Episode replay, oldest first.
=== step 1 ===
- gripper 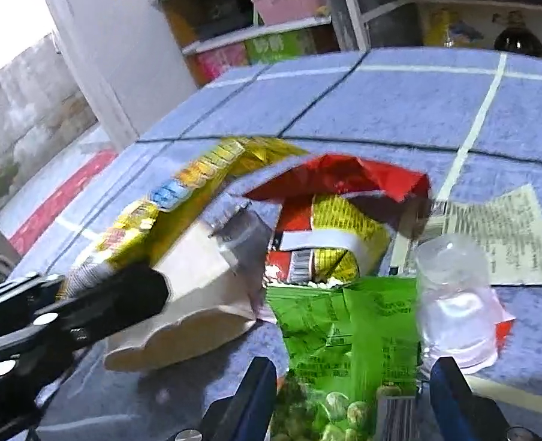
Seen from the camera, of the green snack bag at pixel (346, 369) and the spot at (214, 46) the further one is the spot at (214, 46).
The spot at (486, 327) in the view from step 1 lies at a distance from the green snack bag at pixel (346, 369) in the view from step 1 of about 0.06 m.
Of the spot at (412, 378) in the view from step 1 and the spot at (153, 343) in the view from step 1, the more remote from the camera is the spot at (153, 343) in the view from step 1.
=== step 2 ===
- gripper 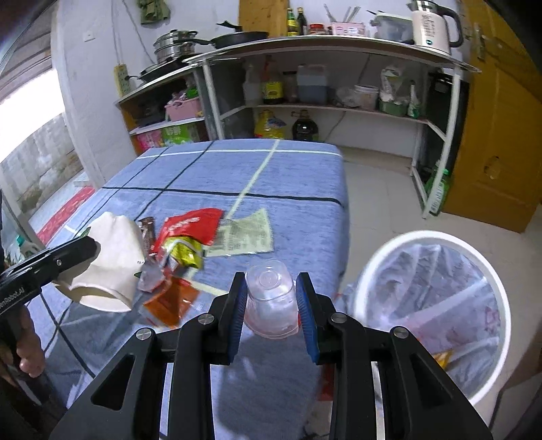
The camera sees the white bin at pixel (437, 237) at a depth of 0.22 m.
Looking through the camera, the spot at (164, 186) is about 0.36 m away.
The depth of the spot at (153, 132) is 1.06 m.
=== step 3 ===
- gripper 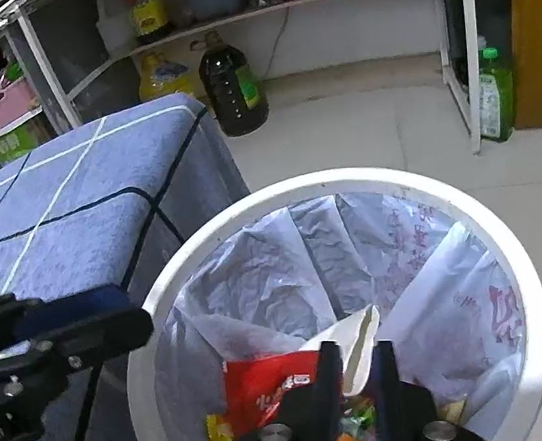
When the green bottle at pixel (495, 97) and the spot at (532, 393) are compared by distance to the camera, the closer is the spot at (532, 393).
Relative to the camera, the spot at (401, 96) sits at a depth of 1.15 m.
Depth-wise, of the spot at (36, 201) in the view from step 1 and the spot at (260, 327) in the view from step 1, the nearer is the spot at (260, 327) in the view from step 1.
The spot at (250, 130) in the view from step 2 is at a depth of 1.19 m.
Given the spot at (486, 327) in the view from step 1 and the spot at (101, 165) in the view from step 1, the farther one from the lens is the spot at (101, 165) in the view from step 1.
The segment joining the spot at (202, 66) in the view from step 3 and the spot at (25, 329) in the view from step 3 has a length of 1.14 m.
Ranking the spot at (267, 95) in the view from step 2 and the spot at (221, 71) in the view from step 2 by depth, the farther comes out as the spot at (267, 95) in the view from step 2.
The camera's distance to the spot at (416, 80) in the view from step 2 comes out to 0.63 m.
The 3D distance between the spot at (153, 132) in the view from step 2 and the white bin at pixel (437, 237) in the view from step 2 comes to 1.42 m.
